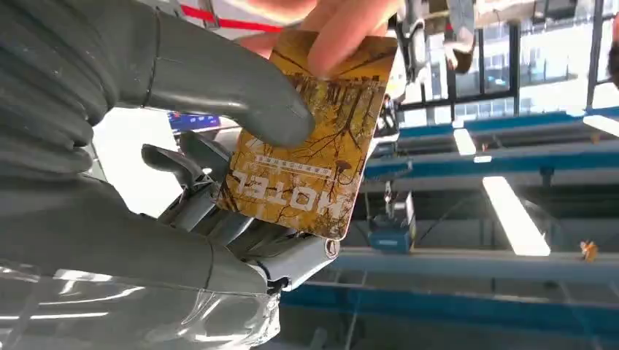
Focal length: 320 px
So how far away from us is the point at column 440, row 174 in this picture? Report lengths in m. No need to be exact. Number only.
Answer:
4.0
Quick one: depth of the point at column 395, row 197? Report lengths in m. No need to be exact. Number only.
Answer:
2.1
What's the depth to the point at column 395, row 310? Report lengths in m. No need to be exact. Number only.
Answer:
1.9
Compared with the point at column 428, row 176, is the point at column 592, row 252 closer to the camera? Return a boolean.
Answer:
True
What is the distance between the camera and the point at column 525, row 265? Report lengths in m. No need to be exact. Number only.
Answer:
1.9
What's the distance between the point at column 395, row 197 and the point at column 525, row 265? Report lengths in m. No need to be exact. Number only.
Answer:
0.9
